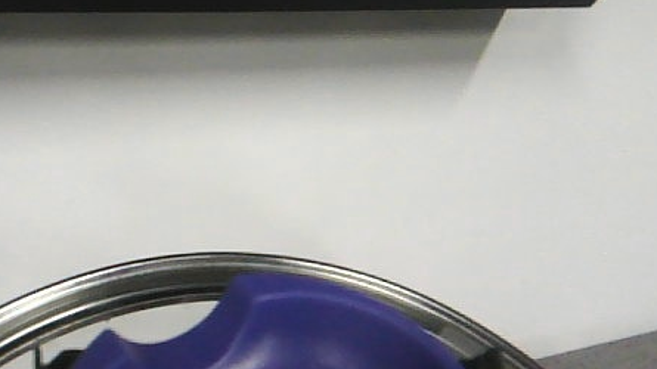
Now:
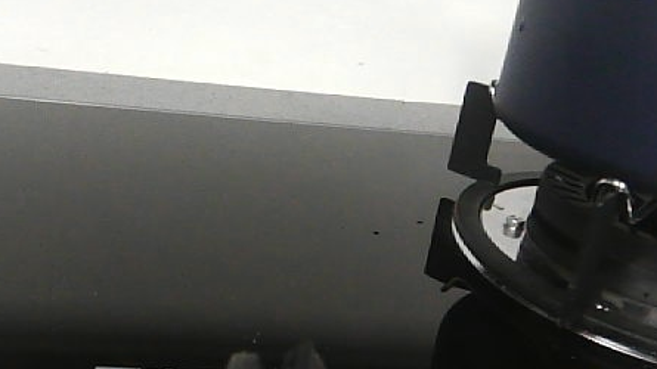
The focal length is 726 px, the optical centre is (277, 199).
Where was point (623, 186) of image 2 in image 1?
out of view
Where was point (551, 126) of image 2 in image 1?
out of view
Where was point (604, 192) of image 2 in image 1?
out of view
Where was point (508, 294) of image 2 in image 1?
out of view
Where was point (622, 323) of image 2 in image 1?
out of view
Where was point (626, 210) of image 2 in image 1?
out of view
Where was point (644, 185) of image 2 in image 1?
out of view
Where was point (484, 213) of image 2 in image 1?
out of view
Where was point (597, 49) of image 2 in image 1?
out of view
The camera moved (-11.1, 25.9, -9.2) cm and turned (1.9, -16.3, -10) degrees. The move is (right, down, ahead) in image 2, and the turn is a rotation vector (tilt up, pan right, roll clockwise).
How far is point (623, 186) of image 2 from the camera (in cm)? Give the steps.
Same point in image 1: out of view, so can't triangulate
Depth by eye ≈ 25.7 cm
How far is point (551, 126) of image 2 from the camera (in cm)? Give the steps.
Same point in image 1: out of view, so can't triangulate
Depth by eye ≈ 28.0 cm
